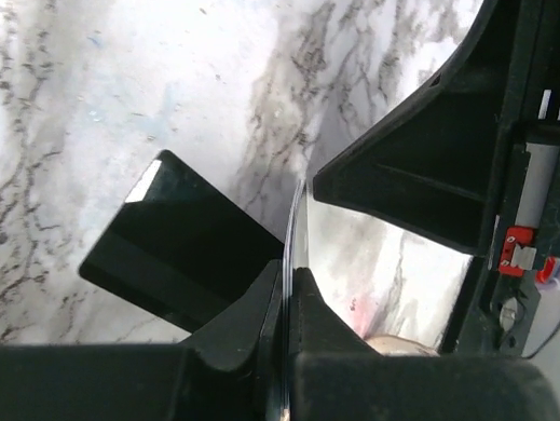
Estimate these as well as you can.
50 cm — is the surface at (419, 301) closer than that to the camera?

Yep

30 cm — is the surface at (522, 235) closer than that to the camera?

Yep

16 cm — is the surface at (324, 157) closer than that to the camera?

Nope

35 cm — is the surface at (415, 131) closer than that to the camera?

Yep

